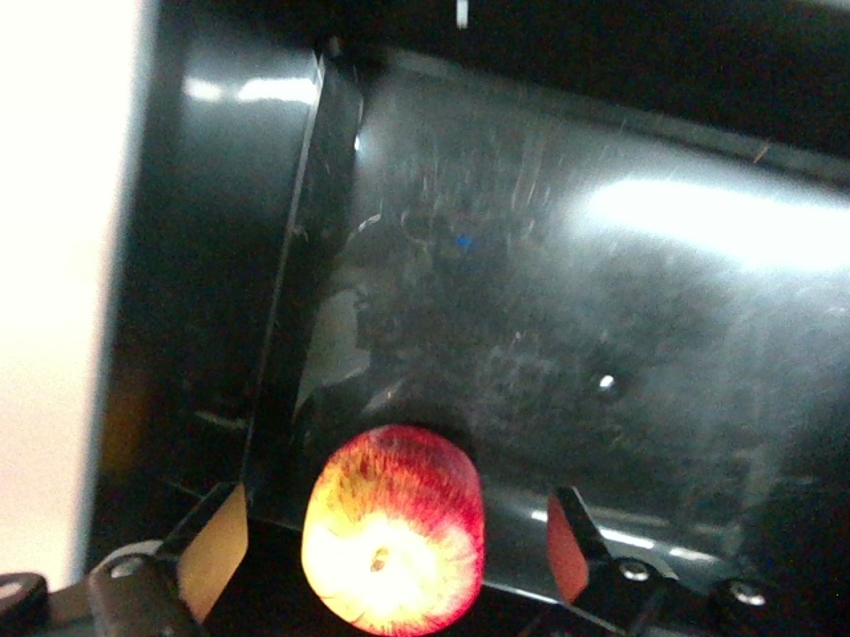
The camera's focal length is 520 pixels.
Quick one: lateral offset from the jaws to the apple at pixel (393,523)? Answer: left by 2 millimeters
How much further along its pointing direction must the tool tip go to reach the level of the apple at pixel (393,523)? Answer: 10 millimeters
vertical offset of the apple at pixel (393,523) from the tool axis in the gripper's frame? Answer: down by 6 millimeters
